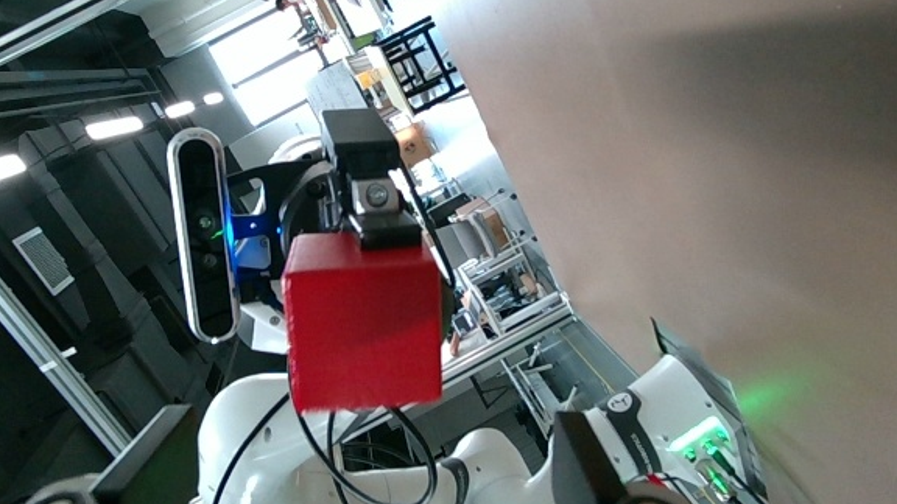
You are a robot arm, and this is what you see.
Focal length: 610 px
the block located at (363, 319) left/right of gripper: left
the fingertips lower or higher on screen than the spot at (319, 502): higher
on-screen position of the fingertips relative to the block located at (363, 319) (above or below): below
